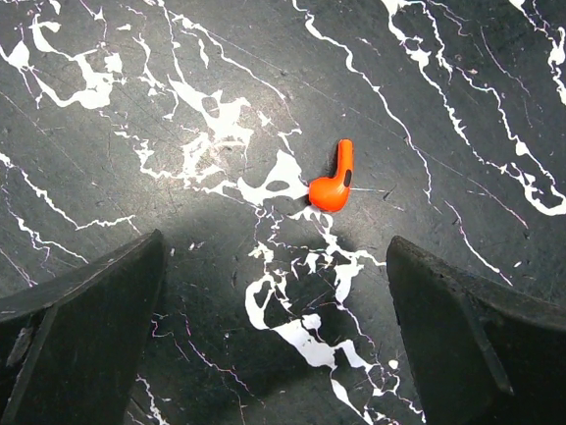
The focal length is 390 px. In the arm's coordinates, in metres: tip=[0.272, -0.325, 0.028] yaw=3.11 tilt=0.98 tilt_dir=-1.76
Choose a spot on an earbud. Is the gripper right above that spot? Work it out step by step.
Earbud: at (330, 193)
Where the gripper would land: (267, 244)
Error right in the picture ≈ 0.023 m
Error up in the picture ≈ 0.021 m
Picture right, in the arm's axes = (cos(yaw), sin(yaw)) = (cos(3.11), sin(3.11)) = (-1.000, 0.032)
Picture up, in the arm's axes = (-sin(yaw), cos(yaw)) = (-0.032, -1.000)
Move = error right × picture right + error up × picture up = 0.023 × (-1.000, 0.032) + 0.021 × (-0.032, -1.000) = (-0.024, -0.020) m
New position = tip + move = (0.272, -0.325) + (-0.024, -0.020) = (0.248, -0.345) m
Distance to move = √((-0.024)² + (-0.020)²) = 0.031 m
Lined up (within 0.02 m)? 0.031 ≥ 0.02, so no
